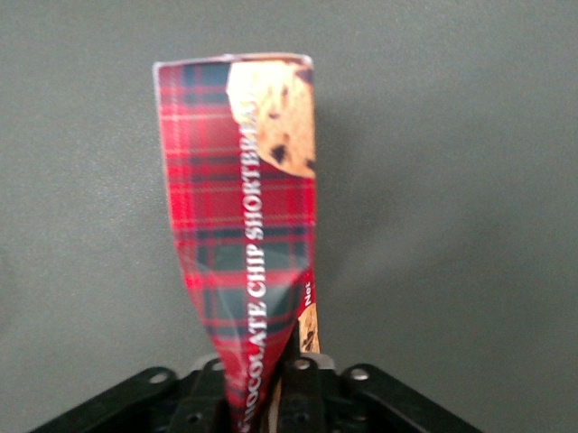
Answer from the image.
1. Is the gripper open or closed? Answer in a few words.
Closed on the package
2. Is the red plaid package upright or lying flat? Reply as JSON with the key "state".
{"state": "upright"}
3. Can you measure pixel (179, 147) to pixel (230, 51)? I need it in inches. Tell me briefly.
I'd say 4.2 inches.
4. How far would I have to move to get from pixel (328, 299) to pixel (225, 149) in a straight line? I need it in inches. Tell me briefly.
That's roughly 4.8 inches.
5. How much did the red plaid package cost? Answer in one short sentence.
I can't tell its price from this photo.
6. Length of the straight line joining pixel (309, 262) and the box seen at (248, 207)? I need it in inches. Tell me briefly.
About 0.8 inches.
7. Depth to pixel (328, 299), please. I need it in inches. Tell me briefly.
Close to 7.3 inches.
